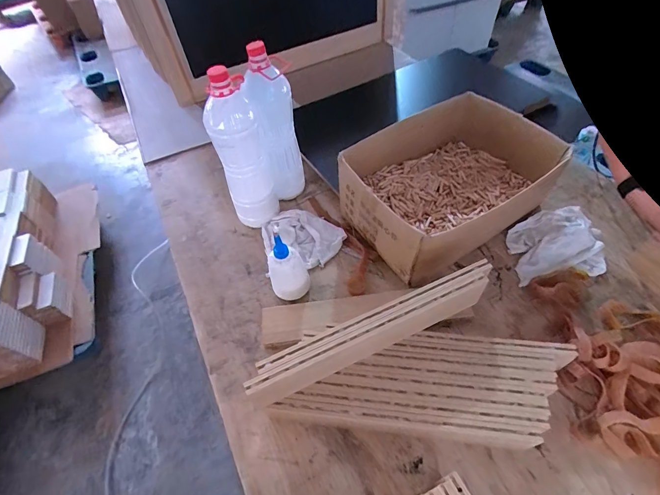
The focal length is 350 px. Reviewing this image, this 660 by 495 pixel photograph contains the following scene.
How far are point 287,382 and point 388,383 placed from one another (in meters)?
0.136

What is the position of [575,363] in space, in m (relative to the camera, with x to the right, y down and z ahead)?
(0.351, 0.166, 0.508)

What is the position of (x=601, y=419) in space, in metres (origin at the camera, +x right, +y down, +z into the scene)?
(0.358, 0.226, 0.470)

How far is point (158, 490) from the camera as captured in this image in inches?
45.18

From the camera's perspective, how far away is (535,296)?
0.608 metres

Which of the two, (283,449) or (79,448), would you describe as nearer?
(283,449)

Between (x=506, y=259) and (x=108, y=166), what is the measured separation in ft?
8.243

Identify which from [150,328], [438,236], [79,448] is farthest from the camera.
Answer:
[150,328]

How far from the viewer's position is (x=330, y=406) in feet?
1.511

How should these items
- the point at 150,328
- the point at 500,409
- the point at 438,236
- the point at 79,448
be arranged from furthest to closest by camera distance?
1. the point at 150,328
2. the point at 79,448
3. the point at 438,236
4. the point at 500,409

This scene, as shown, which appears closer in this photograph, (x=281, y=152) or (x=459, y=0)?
(x=281, y=152)

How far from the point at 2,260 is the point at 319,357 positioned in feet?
4.795

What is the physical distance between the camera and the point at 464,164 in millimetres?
766

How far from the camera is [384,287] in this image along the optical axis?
65.2 centimetres

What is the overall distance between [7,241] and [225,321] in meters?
1.349

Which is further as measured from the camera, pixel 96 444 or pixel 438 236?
pixel 96 444

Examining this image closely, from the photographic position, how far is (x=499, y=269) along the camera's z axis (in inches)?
25.45

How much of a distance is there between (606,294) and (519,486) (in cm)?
35.0

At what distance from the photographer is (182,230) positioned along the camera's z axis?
0.752 meters

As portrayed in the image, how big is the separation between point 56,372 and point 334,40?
1586mm

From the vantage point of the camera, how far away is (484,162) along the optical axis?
2.517 feet

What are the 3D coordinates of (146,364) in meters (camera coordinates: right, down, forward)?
(-0.716, 0.456, 1.379)

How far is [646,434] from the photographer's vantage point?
0.456 metres
